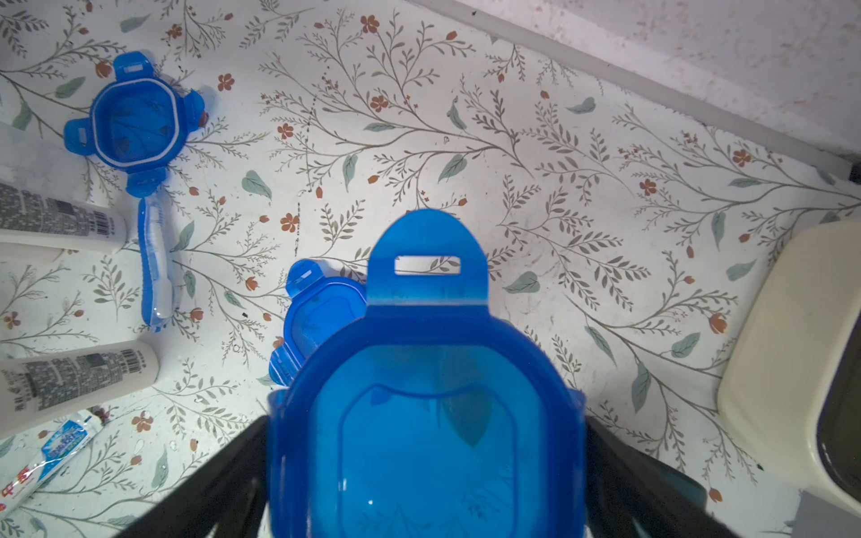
**Question:** The lid at column 330, row 301: still ahead of the fingertips after they advance 0.078 m in the direction they face?
a. No b. Yes
**Answer:** b. Yes

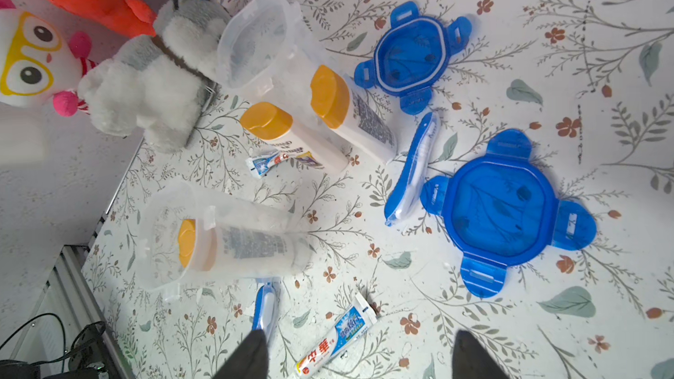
**Question:** The orange-yellow cap at column 331, row 97: still ahead of the fingertips after they advance 0.3 m in the direction they face?
a. No b. Yes
**Answer:** a. No

